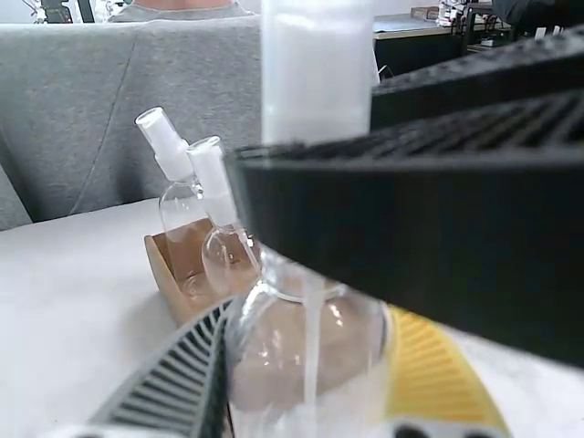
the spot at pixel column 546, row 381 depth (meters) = 0.239
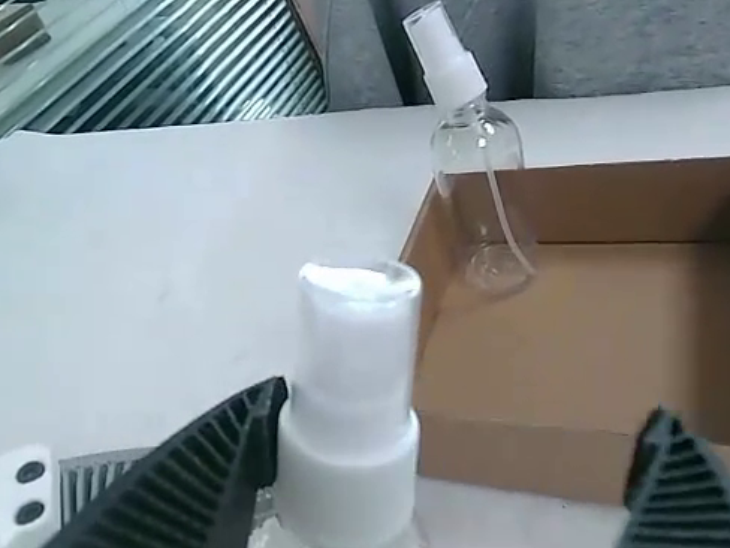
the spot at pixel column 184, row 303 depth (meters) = 0.431
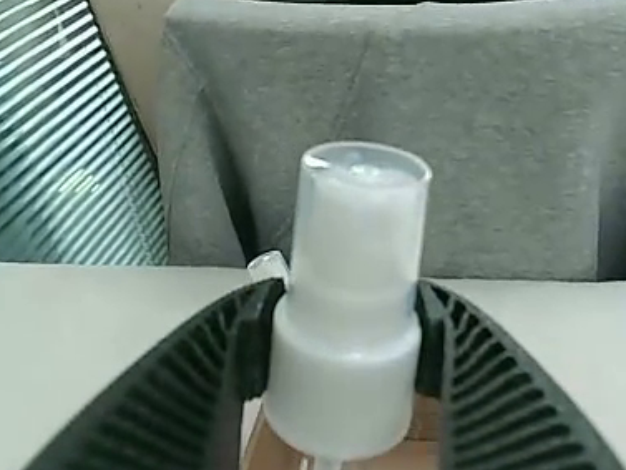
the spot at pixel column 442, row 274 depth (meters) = 0.627
